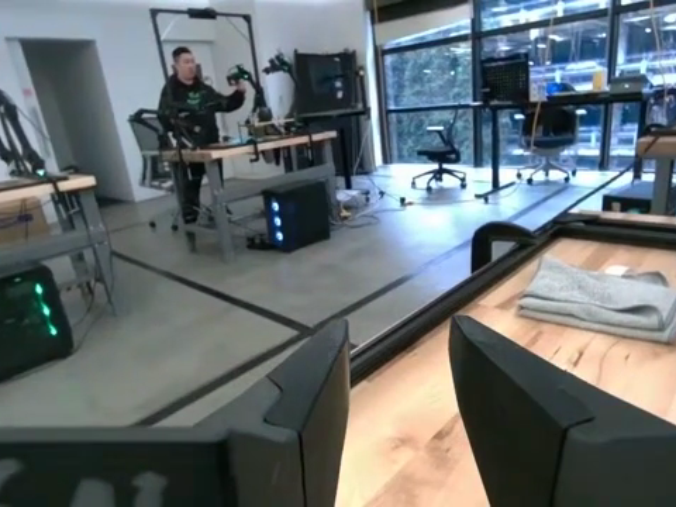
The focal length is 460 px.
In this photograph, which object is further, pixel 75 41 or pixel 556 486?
pixel 75 41

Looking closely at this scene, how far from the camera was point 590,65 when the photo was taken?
165.30 inches

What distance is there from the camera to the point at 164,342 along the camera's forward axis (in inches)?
95.63

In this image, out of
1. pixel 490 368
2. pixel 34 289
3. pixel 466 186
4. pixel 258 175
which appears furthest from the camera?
pixel 466 186

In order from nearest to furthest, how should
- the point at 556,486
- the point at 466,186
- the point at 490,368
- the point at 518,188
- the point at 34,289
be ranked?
1. the point at 556,486
2. the point at 490,368
3. the point at 34,289
4. the point at 518,188
5. the point at 466,186

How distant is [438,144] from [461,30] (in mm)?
1230

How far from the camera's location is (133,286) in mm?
3332

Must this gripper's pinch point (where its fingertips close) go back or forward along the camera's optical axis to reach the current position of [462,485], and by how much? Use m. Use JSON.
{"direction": "forward", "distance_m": 0.193}

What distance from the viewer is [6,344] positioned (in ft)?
7.394

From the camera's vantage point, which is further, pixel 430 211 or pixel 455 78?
pixel 455 78

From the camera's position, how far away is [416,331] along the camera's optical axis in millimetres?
492

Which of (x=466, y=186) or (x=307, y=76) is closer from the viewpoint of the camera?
(x=307, y=76)

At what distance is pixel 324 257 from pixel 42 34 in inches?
172.81

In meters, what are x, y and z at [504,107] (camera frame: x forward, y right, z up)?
(3.958, 1.473, 1.283)

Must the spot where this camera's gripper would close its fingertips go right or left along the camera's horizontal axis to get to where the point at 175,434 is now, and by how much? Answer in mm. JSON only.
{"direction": "left", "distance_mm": 27}

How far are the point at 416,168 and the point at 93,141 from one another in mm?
4107

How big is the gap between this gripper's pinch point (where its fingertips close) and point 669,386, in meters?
0.381

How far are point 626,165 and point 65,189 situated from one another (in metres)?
4.726

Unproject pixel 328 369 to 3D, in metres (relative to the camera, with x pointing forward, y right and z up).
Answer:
(0.076, -0.001, -0.020)

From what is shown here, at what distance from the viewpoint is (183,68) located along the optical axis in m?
4.052

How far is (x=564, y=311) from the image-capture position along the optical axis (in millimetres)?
487

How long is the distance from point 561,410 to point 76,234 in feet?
9.865

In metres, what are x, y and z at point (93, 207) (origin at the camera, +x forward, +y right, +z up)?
(2.746, -1.445, 0.270)

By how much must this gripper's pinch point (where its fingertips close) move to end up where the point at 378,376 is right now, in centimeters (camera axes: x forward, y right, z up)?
(32.6, 2.5, -9.8)

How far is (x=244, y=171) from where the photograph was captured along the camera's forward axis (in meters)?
4.248

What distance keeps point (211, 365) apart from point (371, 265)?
1399 mm

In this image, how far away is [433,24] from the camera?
5.040m
